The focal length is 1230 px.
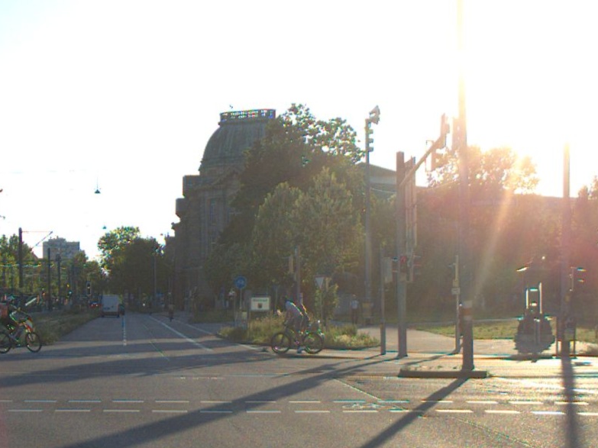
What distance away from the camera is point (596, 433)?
15.6 metres

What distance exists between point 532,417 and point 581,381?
7.66 metres

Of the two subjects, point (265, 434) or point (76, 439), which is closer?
point (76, 439)

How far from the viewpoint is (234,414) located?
1748 cm

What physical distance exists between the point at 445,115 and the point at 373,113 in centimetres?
4085

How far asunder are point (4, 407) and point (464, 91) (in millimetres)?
13805

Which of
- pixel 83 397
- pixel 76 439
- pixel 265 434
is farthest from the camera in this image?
pixel 83 397

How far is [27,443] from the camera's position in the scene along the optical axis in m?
13.4

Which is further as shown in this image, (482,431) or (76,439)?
(482,431)

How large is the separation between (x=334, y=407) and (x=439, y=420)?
2.35 meters

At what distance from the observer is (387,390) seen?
2246cm

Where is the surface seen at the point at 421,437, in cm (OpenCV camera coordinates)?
(143, 241, 1465)

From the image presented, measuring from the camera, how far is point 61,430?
580 inches

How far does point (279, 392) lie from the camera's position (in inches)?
855

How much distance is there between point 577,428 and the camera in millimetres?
16098

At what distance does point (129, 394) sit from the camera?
2075 centimetres

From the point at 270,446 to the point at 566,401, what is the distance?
26.8 feet

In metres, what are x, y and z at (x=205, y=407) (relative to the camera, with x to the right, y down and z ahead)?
(-1.40, 2.64, 18.54)

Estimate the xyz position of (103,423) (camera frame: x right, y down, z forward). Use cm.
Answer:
(-252, 247, 1572)

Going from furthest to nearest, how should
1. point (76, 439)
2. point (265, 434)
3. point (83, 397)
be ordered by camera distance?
point (83, 397), point (265, 434), point (76, 439)

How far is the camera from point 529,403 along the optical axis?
19867 mm

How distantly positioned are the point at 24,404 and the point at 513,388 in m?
9.07
